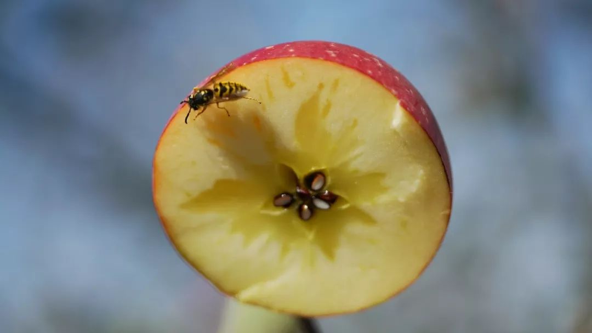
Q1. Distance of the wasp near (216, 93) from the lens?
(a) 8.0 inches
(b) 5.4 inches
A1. b

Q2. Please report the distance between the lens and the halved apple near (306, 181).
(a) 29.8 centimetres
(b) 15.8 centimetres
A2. b

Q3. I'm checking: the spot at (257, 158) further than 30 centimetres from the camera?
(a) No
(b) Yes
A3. a

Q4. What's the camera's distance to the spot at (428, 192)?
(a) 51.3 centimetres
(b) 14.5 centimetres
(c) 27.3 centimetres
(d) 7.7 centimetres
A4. b

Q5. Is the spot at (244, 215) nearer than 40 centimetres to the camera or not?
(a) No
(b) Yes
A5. b

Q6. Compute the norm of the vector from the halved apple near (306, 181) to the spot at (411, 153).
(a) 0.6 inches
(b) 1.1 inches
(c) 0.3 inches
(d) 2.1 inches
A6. b

